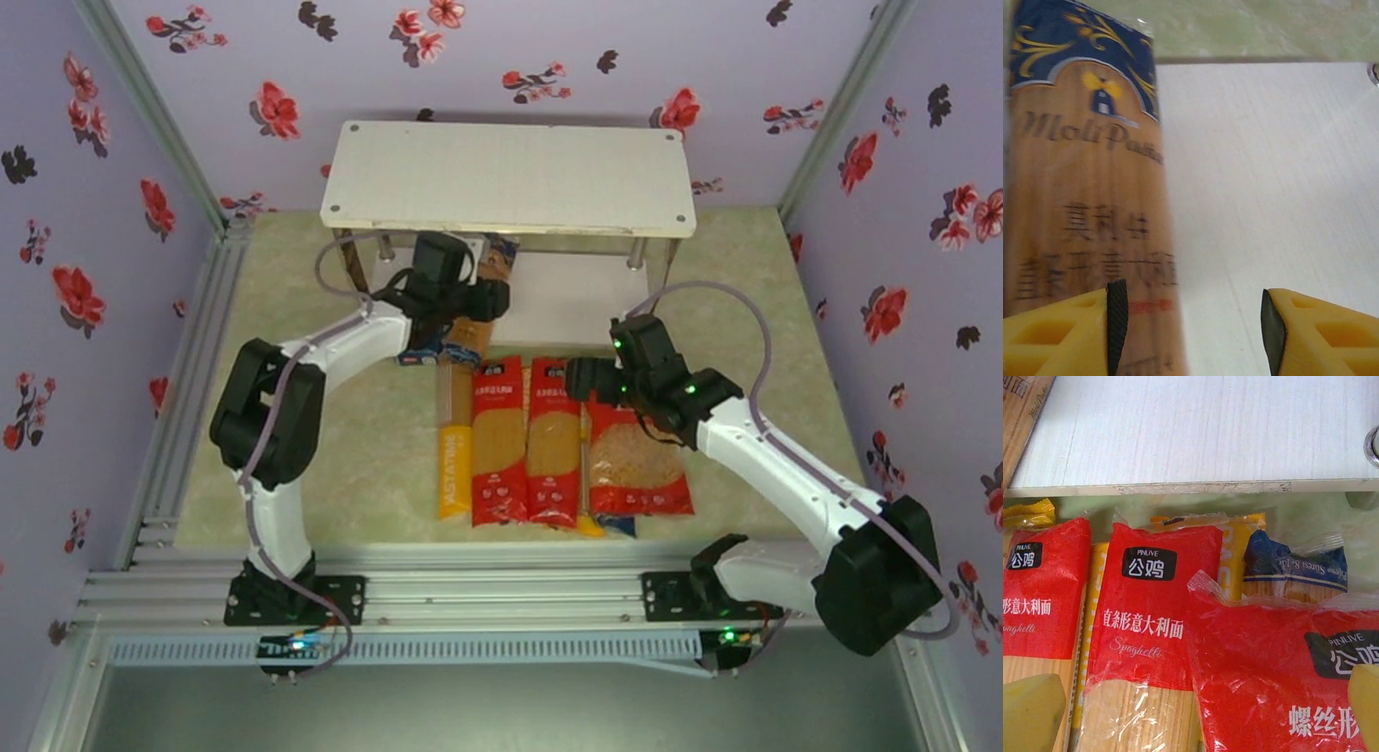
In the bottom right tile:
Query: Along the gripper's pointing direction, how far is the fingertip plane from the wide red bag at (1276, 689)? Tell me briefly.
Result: The approach-axis offset between the TCP and the wide red bag at (1276, 689) is 0.032 meters.
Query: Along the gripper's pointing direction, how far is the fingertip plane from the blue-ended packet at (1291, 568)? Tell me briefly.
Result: The approach-axis offset between the TCP and the blue-ended packet at (1291, 568) is 0.102 meters.
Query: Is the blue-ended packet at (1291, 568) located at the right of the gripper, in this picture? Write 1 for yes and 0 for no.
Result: 1
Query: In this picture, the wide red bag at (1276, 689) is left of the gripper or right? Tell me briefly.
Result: To reach the wide red bag at (1276, 689), the hand has to go right.
